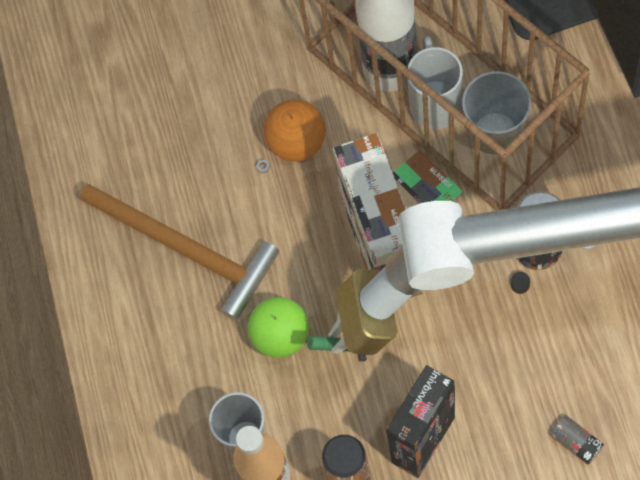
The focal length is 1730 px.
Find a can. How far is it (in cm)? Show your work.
Location: (345, 459)
Endpoints: (322, 457), (365, 457)
Size in pixels = 365 - 322 = 43 px
Actual size ~ 5.2 cm
Depth = focal length * actual size / size in pixels = 1730 * 5.2 / 43 = 209.2 cm
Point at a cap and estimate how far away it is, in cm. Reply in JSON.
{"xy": [520, 282], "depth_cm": 226.8}
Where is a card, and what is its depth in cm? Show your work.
Location: (425, 180)
Endpoints: (413, 197), (439, 170)
Size in pixels = sqrt((439 - 413)**2 + (197 - 170)**2) = 37 px
Actual size ~ 5.3 cm
Depth = focal length * actual size / size in pixels = 1730 * 5.3 / 37 = 247.8 cm
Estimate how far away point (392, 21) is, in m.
2.216
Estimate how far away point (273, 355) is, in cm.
223.5
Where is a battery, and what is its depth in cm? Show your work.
Location: (577, 439)
Endpoints: (557, 424), (596, 454)
Size in pixels = sqrt((596 - 557)**2 + (454 - 424)**2) = 49 px
Actual size ~ 6.1 cm
Depth = focal length * actual size / size in pixels = 1730 * 6.1 / 49 = 215.4 cm
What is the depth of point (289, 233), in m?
2.335
